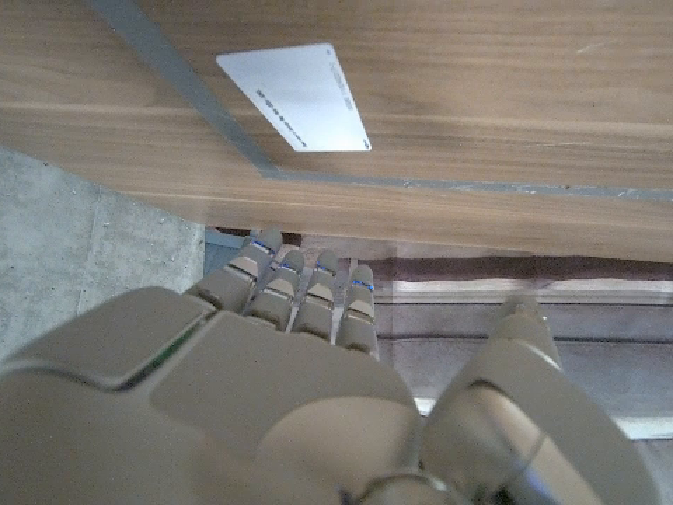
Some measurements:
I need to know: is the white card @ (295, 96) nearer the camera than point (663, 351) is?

yes

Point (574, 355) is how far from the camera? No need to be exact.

about 424 mm

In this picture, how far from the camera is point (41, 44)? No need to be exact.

about 162 mm

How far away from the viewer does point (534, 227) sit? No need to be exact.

about 340 mm

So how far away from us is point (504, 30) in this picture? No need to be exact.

about 108 mm

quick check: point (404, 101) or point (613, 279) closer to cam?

point (404, 101)

